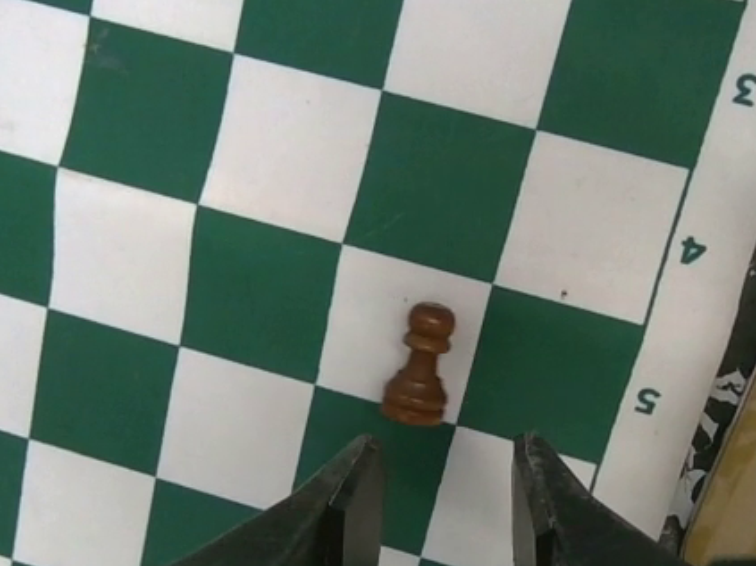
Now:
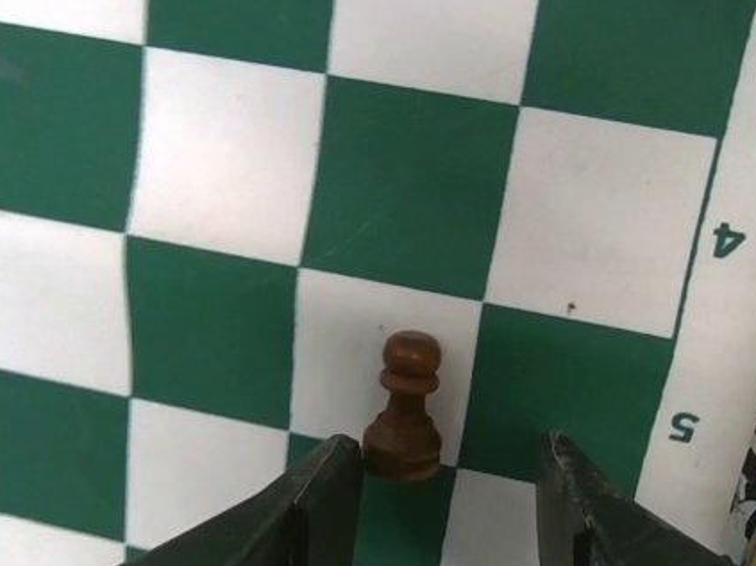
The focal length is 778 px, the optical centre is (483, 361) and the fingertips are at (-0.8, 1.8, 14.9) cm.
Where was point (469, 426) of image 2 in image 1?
[469, 390]
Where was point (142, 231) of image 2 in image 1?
[212, 203]
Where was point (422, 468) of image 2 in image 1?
[429, 416]
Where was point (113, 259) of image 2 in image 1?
[183, 225]
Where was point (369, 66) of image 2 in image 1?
[417, 87]
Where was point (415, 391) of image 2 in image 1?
[431, 350]
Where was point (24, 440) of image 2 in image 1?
[77, 377]
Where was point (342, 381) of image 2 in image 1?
[367, 343]
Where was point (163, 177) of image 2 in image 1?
[236, 161]
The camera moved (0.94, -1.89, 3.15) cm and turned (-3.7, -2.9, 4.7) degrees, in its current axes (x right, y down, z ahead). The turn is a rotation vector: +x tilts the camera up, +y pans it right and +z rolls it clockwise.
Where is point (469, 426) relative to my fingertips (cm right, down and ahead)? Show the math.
Match in image 1: (469, 390)
Lens distortion: small
With the camera's turn undone = (469, 390) rotated by (3.7, 2.9, -4.7) degrees = (509, 339)
Shift in y = 339 - 426 = -87 px
Pixels from centre = 339 - 361 = -22 px
Depth = (focal length × move down - pixels from centre × move ahead) / shift = (778 × (-1.89) - (-22) × 3.15) / (-87) = (-1470.42 - (-69.3)) / (-87) = -1401.12 / (-87) = 16.1 cm
Right of the camera = (x - centre x) × depth / focal length = (469 - 483) × 16.1 / 778 = -0.3 cm
Down from the camera = (y - centre y) × depth / focal length = (426 - 361) × 16.1 / 778 = 1.3 cm
From the fingertips = (right, down, depth) - fingertips = (-0.3, 1.3, 16.1) - (-0.8, 1.8, 14.9) = (0.5, -0.5, 1.2) cm
If I closed now, would that point be between the fingertips? maybe
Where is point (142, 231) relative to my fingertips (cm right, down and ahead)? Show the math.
Match in image 1: (212, 203)
Lens distortion: small
With the camera's turn undone = (212, 203) rotated by (3.7, 2.9, -4.7) degrees = (238, 174)
Shift in x = 238 - 142 = 96 px
Pixels from centre = 238 - 483 = -245 px
Depth = (focal length × move right - pixels from centre × move ahead) / shift = (778 × 0.94 - (-245) × 3.15) / 96 = (731.32 - (-771.75)) / 96 = 1503.07 / 96 = 15.7 cm
Right of the camera = (x - centre x) × depth / focal length = (142 - 483) × 15.7 / 778 = -6.9 cm
Down from the camera = (y - centre y) × depth / focal length = (231 - 361) × 15.7 / 778 = -2.6 cm
From the fingertips = (right, down, depth) - fingertips = (-6.9, -2.6, 15.7) - (-0.8, 1.8, 14.9) = (-6.1, -4.4, 0.8) cm
If I closed now, would that point be between the fingertips? no
